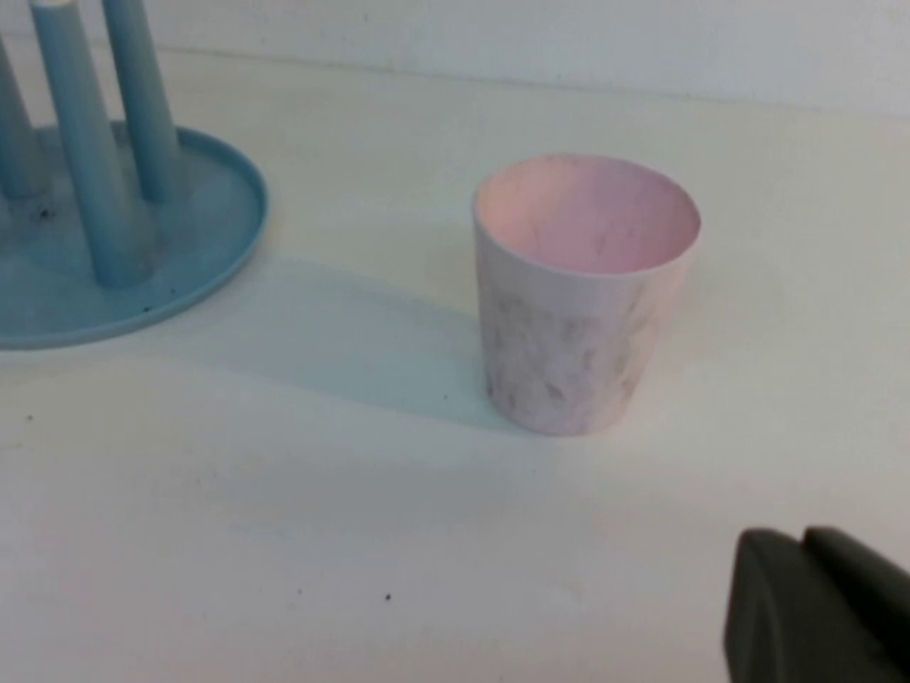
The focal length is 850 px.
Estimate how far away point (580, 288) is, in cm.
27.9
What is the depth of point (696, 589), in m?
0.290
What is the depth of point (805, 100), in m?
0.550
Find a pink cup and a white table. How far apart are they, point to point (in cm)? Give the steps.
Pink cup: pixel (583, 290), depth ≈ 28.0 cm
White table: pixel (356, 541), depth ≈ 30.1 cm
Gap across the image ≈ 11.6 cm
Depth gap = 30.1 - 28.0 = 2.1 cm
Straight-line distance = √(gap across the image² + depth gap²) = √(11.6² + 2.1²) = 11.8 cm
